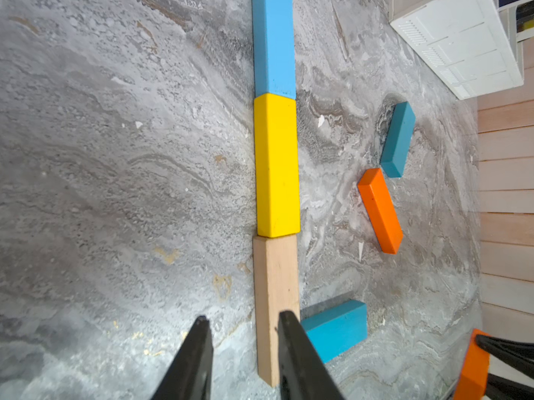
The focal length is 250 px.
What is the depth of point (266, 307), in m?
0.162
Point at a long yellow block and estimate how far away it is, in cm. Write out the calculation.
Location: (275, 109)
Endpoints: (255, 166), (298, 164)
Size in pixels = √((298 - 255)² + (166 - 164)²) = 43 px
Actual size ≈ 3.1 cm
Distance from the camera = focal length · actual size / size in pixels = 250 · 3.1 / 43 = 18.0 cm
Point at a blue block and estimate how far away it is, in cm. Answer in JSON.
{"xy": [273, 27], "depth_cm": 17.3}
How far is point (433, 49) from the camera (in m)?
0.357
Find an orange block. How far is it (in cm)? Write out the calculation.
Location: (373, 188)
Endpoints: (367, 170), (394, 253)
Size in pixels = √((394 - 367)² + (253 - 170)²) = 87 px
Actual size ≈ 9.2 cm
Distance from the camera = focal length · actual size / size in pixels = 250 · 9.2 / 87 = 26.4 cm
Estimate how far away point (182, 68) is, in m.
0.147
